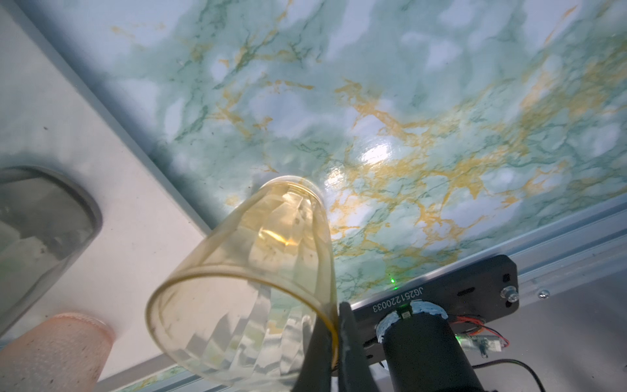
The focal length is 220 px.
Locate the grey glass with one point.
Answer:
(34, 217)

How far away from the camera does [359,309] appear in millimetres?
198

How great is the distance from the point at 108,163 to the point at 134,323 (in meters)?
0.14

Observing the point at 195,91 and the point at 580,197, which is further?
the point at 580,197

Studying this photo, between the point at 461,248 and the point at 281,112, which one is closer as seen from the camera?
the point at 281,112

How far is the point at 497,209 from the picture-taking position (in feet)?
0.55

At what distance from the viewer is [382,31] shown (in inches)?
4.43

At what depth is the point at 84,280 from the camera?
0.16 metres

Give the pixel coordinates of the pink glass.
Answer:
(50, 352)

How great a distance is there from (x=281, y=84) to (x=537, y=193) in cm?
19.5

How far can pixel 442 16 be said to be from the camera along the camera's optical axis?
0.367 feet

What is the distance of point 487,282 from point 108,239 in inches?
11.49

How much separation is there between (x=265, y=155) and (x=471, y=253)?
18.0cm

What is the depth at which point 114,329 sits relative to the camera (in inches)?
7.36

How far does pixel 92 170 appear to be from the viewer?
0.424 ft

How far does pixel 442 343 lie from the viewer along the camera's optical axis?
0.594 ft

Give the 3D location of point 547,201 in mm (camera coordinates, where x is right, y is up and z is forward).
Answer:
(169, -7, 167)

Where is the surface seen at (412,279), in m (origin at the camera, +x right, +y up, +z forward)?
(0.076, -0.072, 0.191)

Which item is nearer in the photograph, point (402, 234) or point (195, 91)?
point (195, 91)
